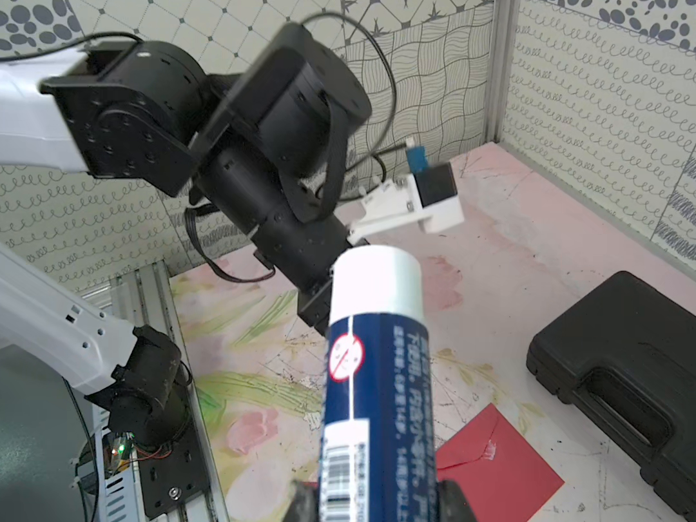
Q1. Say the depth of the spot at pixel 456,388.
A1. I'd say 55.3 centimetres.

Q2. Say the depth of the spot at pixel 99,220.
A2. I'd say 69.4 centimetres.

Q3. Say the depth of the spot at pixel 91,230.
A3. I'd say 70.1 centimetres.

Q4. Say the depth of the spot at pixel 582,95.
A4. I'd say 72.5 centimetres.

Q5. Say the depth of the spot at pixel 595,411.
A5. I'd say 47.0 centimetres.

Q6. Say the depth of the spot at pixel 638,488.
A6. I'd say 44.9 centimetres.

